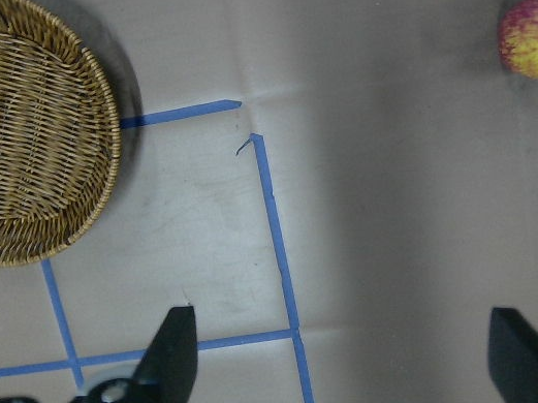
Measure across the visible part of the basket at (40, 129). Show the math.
Actual size: about 22.4 cm
Edges: (40, 7), (40, 259)
Apparent size = 259 - 7 = 252 px
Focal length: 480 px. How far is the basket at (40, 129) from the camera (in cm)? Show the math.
Depth = focal length * actual size / apparent size = 480 * 22.4 / 252 = 42.7 cm
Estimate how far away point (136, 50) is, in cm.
43.9
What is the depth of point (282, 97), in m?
0.442
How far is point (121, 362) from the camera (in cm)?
50.0
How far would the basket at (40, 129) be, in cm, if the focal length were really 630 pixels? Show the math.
Depth = focal length * actual size / apparent size = 630 * 22.4 / 252 = 56.0 cm
